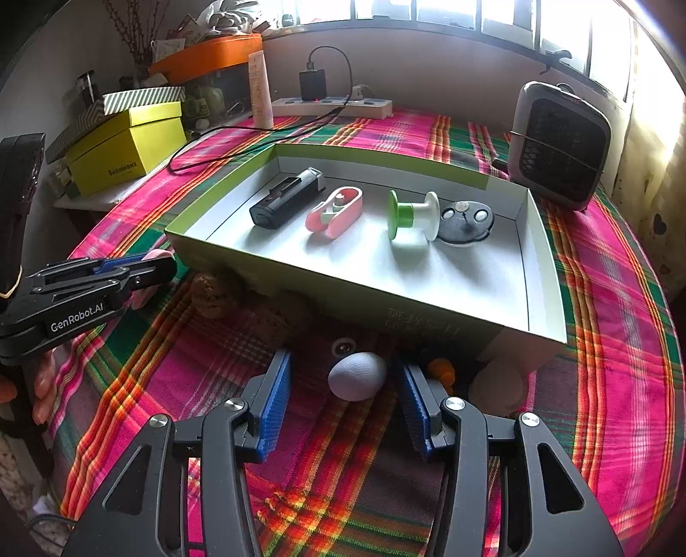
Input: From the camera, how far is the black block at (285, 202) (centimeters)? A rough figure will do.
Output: 18 cm
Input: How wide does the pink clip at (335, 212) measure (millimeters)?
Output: 26 mm
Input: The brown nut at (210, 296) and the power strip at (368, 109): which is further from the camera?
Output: the power strip
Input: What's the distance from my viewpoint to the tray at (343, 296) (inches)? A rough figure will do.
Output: 5 in
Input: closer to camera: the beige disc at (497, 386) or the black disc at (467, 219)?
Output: the beige disc
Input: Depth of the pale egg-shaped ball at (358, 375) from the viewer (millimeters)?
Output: 101 mm
